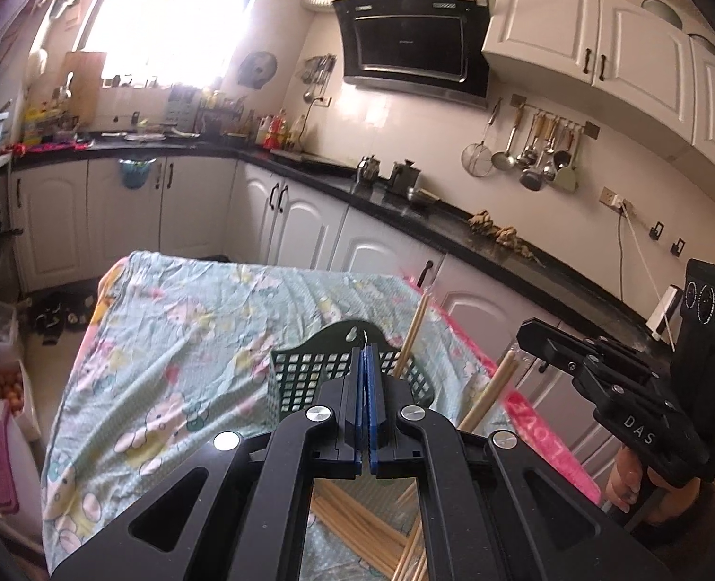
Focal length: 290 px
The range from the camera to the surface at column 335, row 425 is 78 millimetres.
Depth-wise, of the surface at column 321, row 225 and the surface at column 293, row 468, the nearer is the surface at column 293, row 468.
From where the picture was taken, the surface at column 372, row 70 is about 1277 millimetres away.
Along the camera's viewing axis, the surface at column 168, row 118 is 1296 millimetres out.
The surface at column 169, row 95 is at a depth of 1222 millimetres.
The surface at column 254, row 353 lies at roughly 430 millimetres from the camera.
